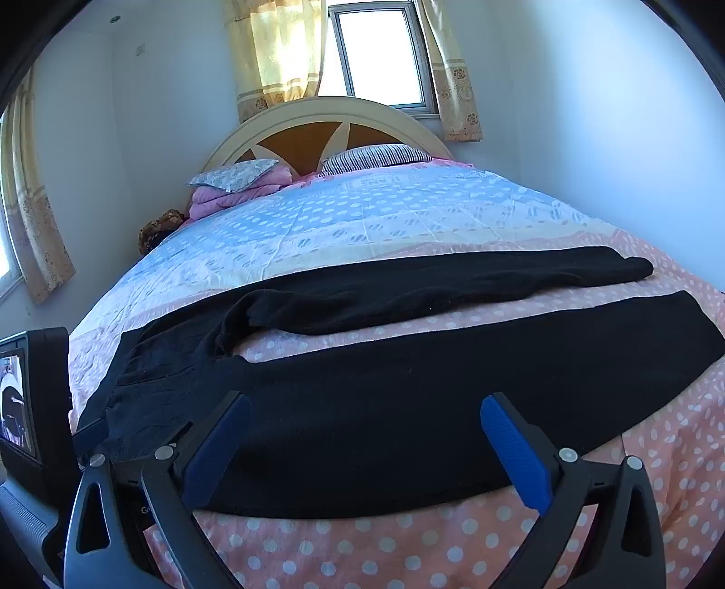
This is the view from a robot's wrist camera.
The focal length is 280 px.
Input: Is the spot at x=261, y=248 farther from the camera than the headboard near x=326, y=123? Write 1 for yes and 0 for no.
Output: 0
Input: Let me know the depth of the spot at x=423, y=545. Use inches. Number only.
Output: 4.5
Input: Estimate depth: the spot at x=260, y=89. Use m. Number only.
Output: 1.288
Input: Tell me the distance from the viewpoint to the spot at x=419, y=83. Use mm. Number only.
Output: 1448
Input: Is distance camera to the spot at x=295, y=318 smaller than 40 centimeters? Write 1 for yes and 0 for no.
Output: 1
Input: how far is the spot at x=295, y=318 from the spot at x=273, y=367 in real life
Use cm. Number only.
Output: 5.8
